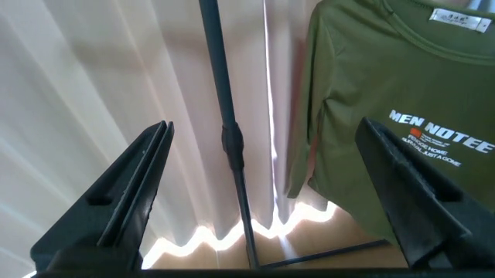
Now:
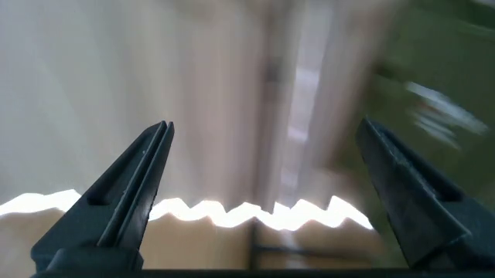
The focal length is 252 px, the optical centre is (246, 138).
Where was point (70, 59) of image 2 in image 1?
out of view
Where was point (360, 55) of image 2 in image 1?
hidden
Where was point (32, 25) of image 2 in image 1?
out of view
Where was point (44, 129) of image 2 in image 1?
out of view
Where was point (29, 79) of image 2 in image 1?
out of view
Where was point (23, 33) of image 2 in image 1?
out of view
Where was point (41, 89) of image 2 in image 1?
out of view
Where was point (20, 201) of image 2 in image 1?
out of view
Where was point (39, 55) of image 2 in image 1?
out of view
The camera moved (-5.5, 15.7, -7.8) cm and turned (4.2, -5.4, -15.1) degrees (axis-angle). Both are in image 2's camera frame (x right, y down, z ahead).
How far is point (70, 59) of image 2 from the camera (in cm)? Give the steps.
Same point in image 1: out of view, so can't triangulate
Depth by eye ~ 66.6 cm
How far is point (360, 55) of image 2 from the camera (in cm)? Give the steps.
Same point in image 1: hidden, so can't triangulate
Depth by eye ~ 64.0 cm
